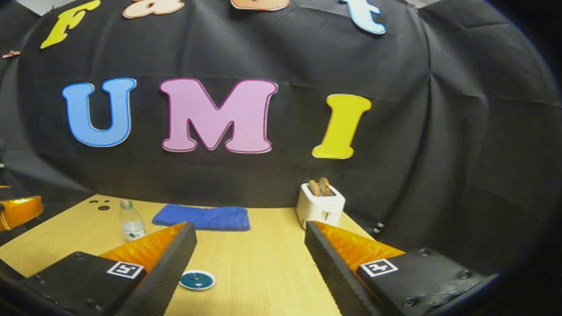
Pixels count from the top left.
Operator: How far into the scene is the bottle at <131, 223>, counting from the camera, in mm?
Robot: 409 millimeters
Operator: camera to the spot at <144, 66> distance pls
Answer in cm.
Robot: 59.4 centimeters
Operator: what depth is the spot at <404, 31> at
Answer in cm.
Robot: 73.4 centimeters
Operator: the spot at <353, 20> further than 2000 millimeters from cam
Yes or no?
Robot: no
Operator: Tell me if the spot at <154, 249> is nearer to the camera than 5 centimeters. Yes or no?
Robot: no
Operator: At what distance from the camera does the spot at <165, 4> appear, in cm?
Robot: 53.5 centimeters
